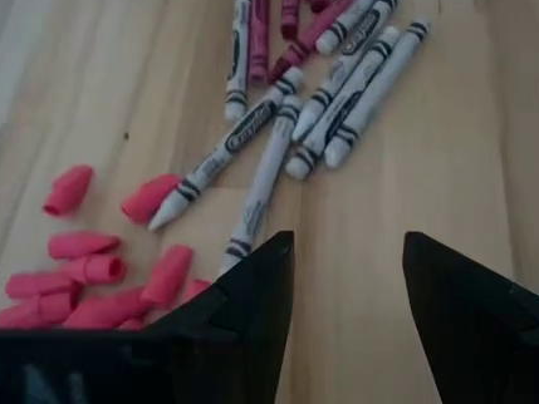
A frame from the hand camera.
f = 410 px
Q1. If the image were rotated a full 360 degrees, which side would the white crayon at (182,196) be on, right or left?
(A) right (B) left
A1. B

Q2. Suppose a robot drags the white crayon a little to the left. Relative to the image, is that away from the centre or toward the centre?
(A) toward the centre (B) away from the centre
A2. B

